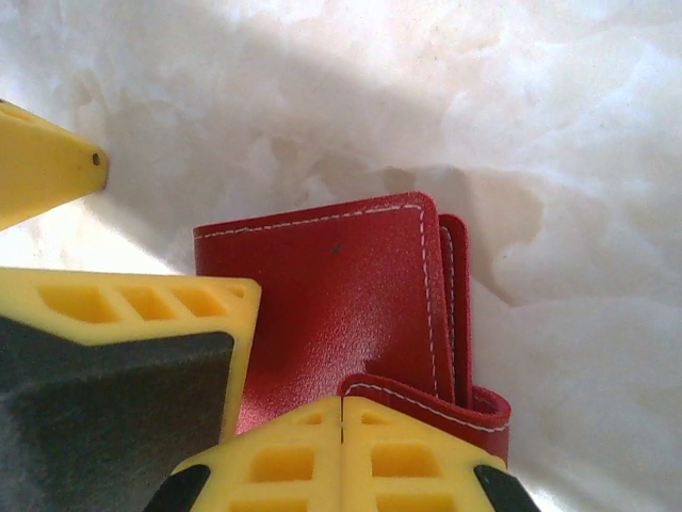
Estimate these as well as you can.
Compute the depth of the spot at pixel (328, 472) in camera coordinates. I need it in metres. 0.063 m.
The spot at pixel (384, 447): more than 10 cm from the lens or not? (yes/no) No.
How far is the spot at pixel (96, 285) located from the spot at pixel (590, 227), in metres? 0.098 m.
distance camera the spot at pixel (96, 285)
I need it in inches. 2.8 in.
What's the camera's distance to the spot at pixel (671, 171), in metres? 0.083 m.
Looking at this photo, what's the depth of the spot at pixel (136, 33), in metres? 0.145 m.
